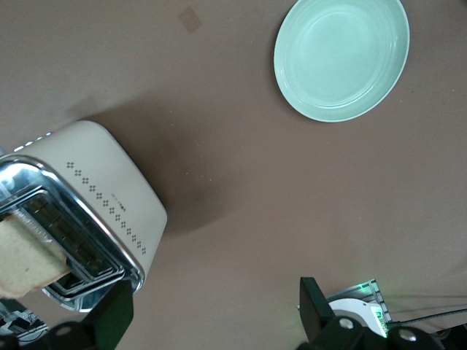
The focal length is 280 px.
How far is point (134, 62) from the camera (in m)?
0.442
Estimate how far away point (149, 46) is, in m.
0.432
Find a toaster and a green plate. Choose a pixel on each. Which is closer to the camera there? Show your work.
Toaster: at (71, 184), depth ~ 34.8 cm
Green plate: at (341, 51), depth ~ 43.4 cm
Depths: 34.8 < 43.4
Answer: toaster
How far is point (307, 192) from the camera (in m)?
0.548
